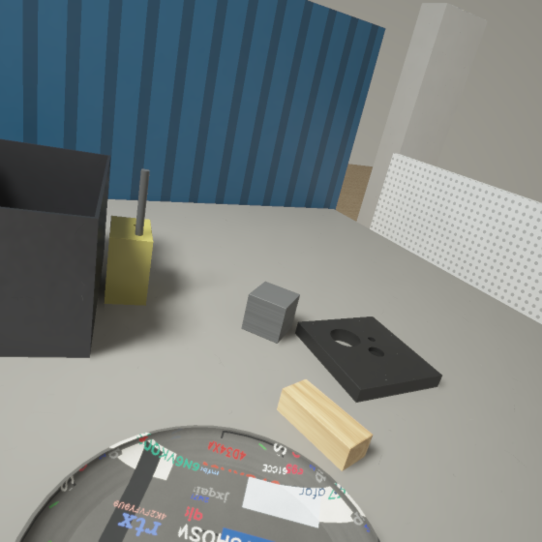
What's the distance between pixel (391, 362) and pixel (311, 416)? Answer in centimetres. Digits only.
14
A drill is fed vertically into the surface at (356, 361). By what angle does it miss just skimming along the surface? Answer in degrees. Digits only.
90
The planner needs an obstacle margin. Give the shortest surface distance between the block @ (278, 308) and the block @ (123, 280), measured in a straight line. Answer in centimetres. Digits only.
10
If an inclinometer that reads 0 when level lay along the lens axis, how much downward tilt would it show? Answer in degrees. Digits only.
23
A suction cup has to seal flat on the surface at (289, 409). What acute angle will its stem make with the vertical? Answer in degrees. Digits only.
90
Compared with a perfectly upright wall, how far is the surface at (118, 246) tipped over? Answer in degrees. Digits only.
0
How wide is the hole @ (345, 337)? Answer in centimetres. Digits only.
3
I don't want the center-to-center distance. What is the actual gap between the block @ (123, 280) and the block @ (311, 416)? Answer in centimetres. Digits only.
19
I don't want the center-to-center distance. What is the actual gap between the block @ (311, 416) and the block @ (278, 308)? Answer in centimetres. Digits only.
8
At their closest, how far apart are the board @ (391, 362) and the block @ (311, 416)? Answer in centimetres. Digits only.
5
